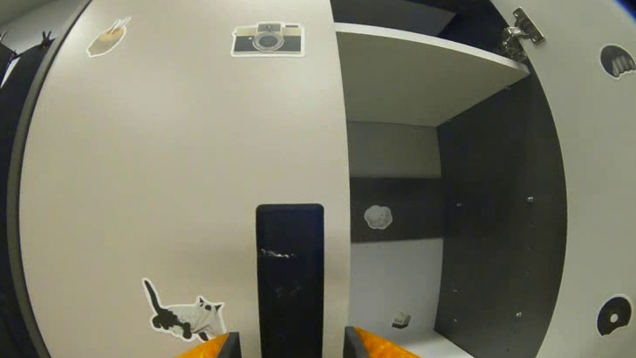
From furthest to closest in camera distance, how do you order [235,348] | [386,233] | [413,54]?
[386,233]
[413,54]
[235,348]

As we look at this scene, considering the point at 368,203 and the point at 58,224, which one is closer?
the point at 58,224

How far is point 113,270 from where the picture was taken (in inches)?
5.17

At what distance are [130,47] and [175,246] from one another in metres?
0.177

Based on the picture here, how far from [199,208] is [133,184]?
48 mm

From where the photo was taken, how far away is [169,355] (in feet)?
0.412

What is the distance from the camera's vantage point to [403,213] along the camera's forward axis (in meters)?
0.499

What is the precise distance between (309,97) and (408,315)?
0.498 m

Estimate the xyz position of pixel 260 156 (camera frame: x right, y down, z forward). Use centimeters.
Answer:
(-3.3, -1.5, 15.8)

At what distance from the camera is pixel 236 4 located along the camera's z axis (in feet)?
0.578

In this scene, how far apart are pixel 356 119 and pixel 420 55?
0.233 meters

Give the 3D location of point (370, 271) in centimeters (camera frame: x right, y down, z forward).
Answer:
(9.8, 18.6, 47.4)

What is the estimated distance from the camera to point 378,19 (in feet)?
1.374

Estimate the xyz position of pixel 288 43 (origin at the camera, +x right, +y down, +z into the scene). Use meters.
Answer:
(-0.018, -0.109, 0.174)

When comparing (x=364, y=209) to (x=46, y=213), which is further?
(x=364, y=209)

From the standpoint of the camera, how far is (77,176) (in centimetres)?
13.8

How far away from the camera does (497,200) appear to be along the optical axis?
33.6 centimetres

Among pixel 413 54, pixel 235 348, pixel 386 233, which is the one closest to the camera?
pixel 235 348

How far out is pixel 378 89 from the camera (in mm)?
367

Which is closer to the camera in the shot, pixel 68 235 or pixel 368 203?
pixel 68 235

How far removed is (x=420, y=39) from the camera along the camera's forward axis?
240mm

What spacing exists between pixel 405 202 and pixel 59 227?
507mm

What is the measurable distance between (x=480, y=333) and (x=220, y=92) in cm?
47.2
